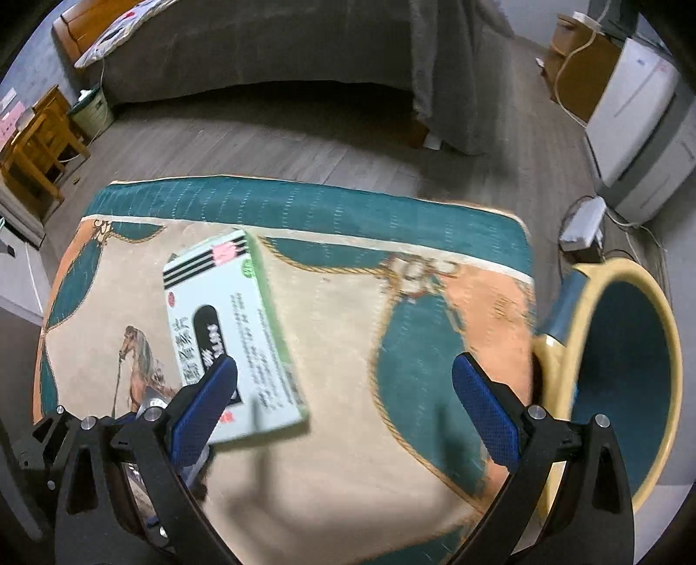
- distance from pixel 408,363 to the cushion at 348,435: 55 millimetres
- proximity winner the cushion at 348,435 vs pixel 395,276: the cushion at 348,435
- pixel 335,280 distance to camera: 171 millimetres
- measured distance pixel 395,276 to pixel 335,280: 38 millimetres
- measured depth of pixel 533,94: 719 millimetres
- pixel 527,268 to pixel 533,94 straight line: 1199 millimetres
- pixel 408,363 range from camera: 149 millimetres
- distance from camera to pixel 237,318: 148 millimetres
